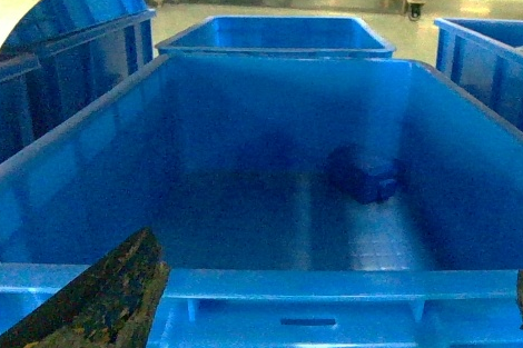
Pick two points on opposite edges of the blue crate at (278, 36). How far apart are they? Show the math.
Actual size ≈ 31.7 cm
Endpoints: (176, 35), (382, 38)
Apparent size = sqrt((382 - 176)^2 + (38 - 35)^2) = 206 px
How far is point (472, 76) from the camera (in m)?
0.78
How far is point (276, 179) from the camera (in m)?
0.58
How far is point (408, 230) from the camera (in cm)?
47.7
